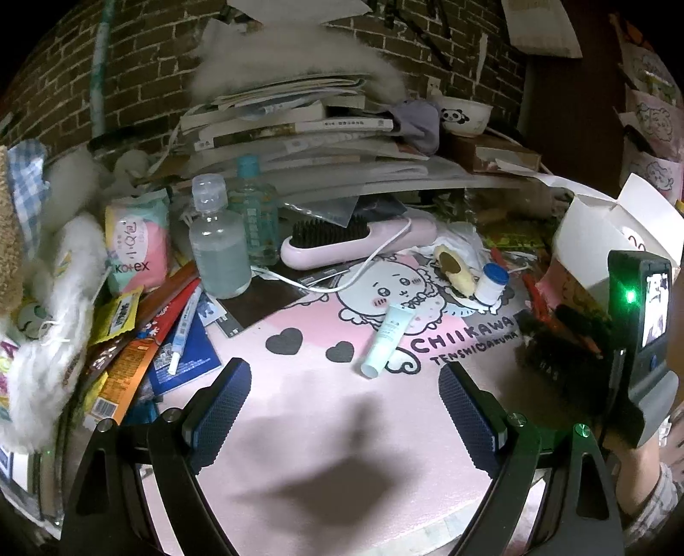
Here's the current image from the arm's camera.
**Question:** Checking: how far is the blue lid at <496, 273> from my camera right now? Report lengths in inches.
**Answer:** 9.1 inches

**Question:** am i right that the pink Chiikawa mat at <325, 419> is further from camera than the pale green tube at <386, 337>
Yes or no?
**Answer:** no

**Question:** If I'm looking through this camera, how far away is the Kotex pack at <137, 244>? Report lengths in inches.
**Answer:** 7.3 inches

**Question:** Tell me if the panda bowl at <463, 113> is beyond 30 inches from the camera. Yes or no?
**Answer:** no

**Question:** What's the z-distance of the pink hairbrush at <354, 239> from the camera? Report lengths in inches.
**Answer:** 10.5 inches

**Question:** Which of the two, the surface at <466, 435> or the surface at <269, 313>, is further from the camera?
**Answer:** the surface at <269, 313>

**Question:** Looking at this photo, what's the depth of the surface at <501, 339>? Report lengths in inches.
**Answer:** 8.3 inches

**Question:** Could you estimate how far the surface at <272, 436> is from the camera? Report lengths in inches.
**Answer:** 5.5 inches

